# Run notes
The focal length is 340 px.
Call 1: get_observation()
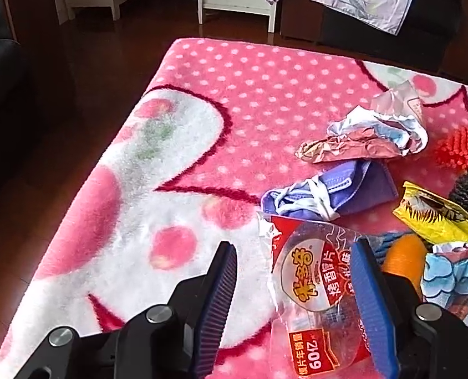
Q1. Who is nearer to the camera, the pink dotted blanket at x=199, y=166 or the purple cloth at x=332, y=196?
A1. purple cloth

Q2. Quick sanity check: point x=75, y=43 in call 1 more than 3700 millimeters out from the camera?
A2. no

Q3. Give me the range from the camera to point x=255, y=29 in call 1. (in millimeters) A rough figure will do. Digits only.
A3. 1503

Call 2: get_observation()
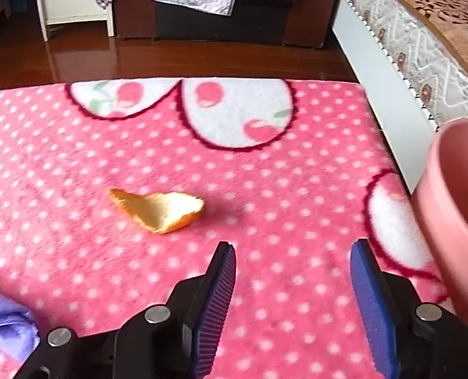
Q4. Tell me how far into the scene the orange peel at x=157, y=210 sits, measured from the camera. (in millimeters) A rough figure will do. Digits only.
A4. 252

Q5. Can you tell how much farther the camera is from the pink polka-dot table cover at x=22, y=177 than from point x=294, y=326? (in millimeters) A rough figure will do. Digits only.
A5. 60

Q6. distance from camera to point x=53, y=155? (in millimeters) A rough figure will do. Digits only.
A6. 284

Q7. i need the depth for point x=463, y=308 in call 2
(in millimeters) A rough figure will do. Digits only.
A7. 236

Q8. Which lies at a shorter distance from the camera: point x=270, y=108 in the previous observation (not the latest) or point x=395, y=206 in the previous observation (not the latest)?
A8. point x=395, y=206 in the previous observation (not the latest)

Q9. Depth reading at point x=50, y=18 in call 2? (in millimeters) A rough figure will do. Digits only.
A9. 1315

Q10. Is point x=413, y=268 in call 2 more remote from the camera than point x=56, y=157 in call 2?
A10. no

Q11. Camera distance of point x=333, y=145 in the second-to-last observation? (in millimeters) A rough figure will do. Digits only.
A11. 229

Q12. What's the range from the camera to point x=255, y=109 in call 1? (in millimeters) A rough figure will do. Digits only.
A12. 298

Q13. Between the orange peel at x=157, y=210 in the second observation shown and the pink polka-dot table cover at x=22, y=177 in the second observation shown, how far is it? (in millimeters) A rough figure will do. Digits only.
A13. 139

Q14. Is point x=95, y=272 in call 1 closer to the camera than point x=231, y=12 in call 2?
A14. yes

